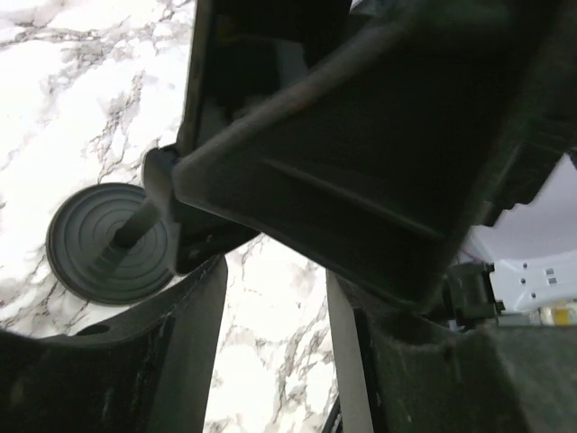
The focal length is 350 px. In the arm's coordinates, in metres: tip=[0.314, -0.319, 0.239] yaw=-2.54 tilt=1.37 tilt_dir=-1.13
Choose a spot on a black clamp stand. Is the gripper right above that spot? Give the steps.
Black clamp stand: at (119, 238)
Going straight down, the gripper lands at: (133, 327)
Offset right in the picture ≈ -0.031 m
Offset up in the picture ≈ 0.068 m
Picture right, in the arm's axes = (cos(yaw), sin(yaw)) = (cos(-2.54), sin(-2.54)) = (-0.824, -0.566)
Picture up, in the arm's axes = (-sin(yaw), cos(yaw)) = (0.566, -0.824)
Move = offset right × picture right + offset up × picture up = -0.031 × (-0.824, -0.566) + 0.068 × (0.566, -0.824) = (0.064, -0.038) m
Goal = tip + move = (0.314, -0.319) + (0.064, -0.038) = (0.378, -0.357) m
Length of the move = √(0.064² + (-0.038)²) = 0.074 m
Lined up (within 0.02 m)? 0.074 ≥ 0.02, so no
